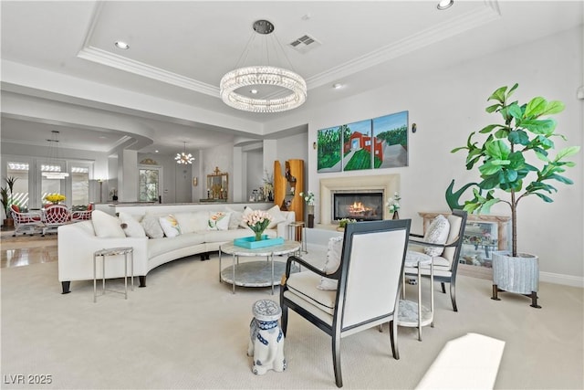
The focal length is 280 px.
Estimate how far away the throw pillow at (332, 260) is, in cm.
183.7
